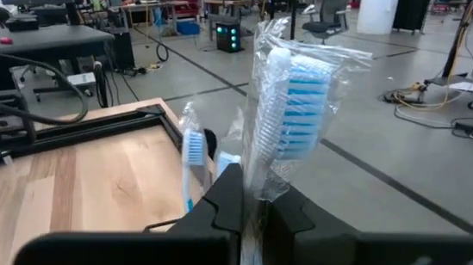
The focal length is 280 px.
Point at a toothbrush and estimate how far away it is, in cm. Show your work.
Pixel: (195, 168)
Edges: (183, 170), (206, 170)
Span in the image = 206 - 183 = 23 px
Actual span ≈ 1.9 cm
Distance = focal length · actual span / span in the image = 280 · 1.9 / 23 = 23.1 cm
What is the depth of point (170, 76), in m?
3.799
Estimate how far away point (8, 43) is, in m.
0.900
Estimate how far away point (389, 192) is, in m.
1.643
